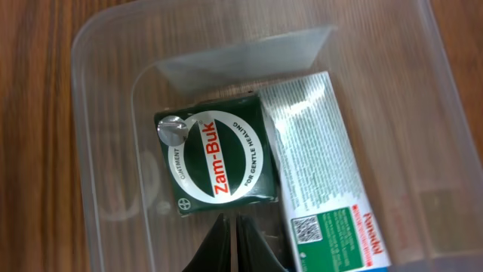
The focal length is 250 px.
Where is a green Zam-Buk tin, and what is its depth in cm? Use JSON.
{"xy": [212, 133], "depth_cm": 14.8}
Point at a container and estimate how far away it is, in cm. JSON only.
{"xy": [379, 52], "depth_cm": 18.9}
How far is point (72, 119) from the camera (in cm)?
19.0
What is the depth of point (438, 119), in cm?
18.3
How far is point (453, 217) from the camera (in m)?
0.17
